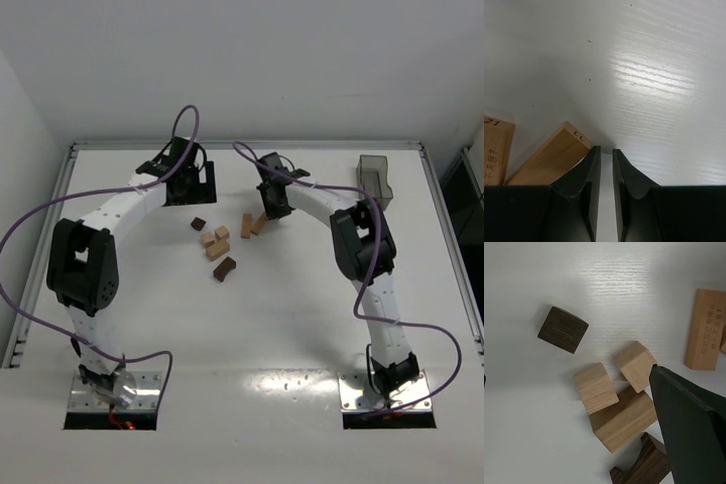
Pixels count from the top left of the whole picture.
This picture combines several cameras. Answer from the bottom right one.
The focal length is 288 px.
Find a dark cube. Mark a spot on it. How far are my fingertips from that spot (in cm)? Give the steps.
Where the fingertips would meet: at (565, 371), depth ≈ 14.9 cm
Dark cube: at (562, 328), depth ≈ 24.4 cm
Ahead = object depth − fingertip depth = 24.4 − 14.9 = 9.5 cm
Right of the fingertips ≈ -0.6 cm
Down from the fingertips ≈ -2.5 cm
Total distance = √(ahead² + right² + down²) = √(9.5² + (-0.6)² + (-2.5)²) = 9.8 cm
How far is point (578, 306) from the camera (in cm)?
25.8
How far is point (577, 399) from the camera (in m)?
0.278
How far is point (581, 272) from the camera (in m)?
0.252
